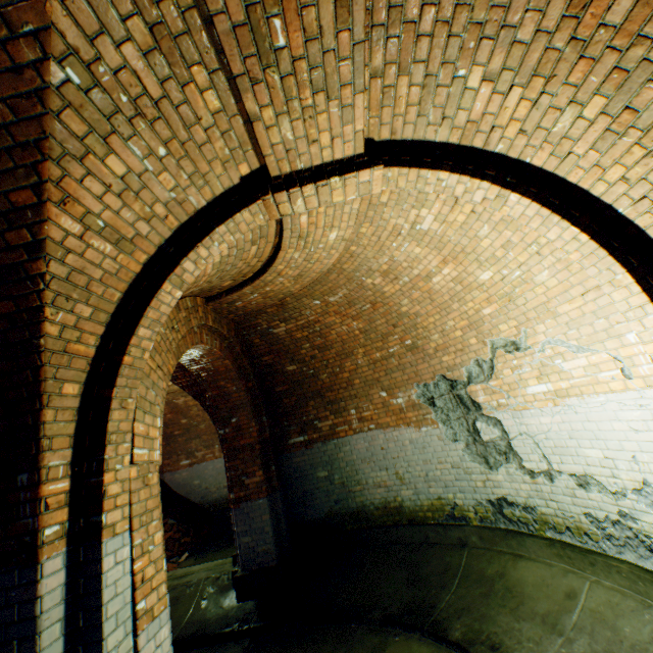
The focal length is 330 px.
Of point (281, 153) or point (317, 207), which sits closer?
point (281, 153)

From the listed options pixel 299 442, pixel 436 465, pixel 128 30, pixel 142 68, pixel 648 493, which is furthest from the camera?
pixel 299 442

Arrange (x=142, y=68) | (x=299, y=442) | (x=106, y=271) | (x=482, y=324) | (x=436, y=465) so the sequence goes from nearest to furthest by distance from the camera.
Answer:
1. (x=142, y=68)
2. (x=106, y=271)
3. (x=482, y=324)
4. (x=436, y=465)
5. (x=299, y=442)

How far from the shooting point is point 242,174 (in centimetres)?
276

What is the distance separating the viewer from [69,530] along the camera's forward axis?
223 centimetres

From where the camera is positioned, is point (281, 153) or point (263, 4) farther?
point (281, 153)

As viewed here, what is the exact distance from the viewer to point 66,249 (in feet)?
6.84

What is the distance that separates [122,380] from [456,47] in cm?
326

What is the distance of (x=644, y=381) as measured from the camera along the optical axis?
108 inches

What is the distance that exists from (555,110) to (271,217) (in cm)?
225

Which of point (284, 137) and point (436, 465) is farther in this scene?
point (436, 465)

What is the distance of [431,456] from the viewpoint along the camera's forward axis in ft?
18.4

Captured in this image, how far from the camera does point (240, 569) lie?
583 centimetres

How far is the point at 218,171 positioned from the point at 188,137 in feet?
1.26

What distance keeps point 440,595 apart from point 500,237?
4.68m

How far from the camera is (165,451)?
1192 centimetres

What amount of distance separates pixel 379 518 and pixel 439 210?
17.8 feet

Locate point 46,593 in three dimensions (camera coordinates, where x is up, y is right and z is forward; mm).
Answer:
(-1630, -1711, 1995)

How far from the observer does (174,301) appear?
9.53ft

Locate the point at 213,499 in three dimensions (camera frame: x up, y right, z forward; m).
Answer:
(-6.05, -3.94, 11.41)

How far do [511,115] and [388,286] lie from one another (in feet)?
9.50

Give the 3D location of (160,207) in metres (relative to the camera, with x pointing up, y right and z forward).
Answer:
(0.91, -1.27, 2.50)

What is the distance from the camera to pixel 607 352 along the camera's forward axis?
3.01 m
